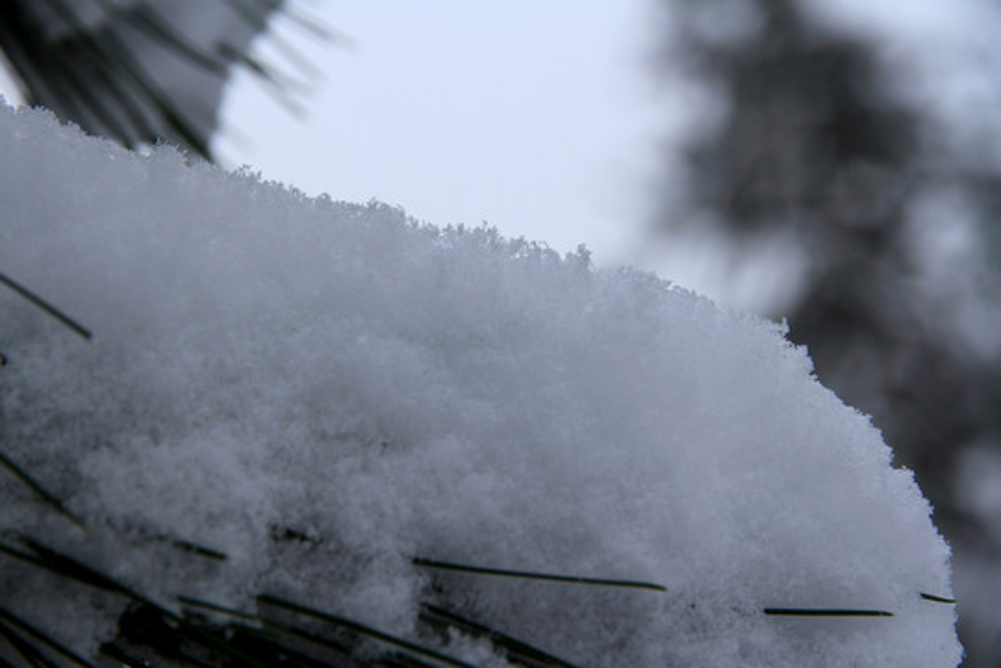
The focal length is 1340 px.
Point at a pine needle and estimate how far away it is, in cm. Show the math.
Location: (536, 576)
Endpoints: (412, 561), (666, 589)
Apparent size = √((666 − 412)² + (589 − 561)²) = 256 px
Physical size ≈ 4.5 cm
Depth = focal length × physical size / apparent size = 1340 × 4.5 / 256 = 23.6 cm
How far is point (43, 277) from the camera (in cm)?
25.0
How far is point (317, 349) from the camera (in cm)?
25.9
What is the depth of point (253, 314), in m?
0.26
